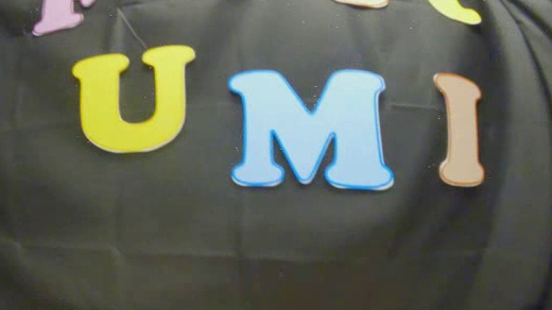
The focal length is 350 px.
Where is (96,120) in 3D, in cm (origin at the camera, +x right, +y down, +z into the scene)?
(-51.1, -13.9, 89.3)

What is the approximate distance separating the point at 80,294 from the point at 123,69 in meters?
0.799

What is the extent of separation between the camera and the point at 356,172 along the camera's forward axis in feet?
2.880

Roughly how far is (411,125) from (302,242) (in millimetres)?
489

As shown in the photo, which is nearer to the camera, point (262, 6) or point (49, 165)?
point (49, 165)

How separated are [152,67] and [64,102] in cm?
30.6

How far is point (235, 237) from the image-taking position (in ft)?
2.776

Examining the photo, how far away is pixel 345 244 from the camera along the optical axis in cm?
85.0

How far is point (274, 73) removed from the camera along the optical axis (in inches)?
36.67

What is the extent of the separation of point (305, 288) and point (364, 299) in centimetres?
18.0

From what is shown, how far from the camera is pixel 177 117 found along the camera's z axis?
35.89 inches

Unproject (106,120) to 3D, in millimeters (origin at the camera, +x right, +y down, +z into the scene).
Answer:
(-477, -135, 896)

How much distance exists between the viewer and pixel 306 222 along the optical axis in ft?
2.809

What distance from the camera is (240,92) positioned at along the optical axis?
91.7 centimetres

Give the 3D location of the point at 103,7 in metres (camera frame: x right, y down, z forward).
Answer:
(-0.519, -0.634, 0.984)

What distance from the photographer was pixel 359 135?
897 millimetres

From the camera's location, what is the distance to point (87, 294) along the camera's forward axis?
78.0 centimetres

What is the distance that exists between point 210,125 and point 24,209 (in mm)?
647

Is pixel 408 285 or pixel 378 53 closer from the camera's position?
pixel 408 285

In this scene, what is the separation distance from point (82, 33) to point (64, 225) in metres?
0.749

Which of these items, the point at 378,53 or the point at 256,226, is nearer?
the point at 256,226
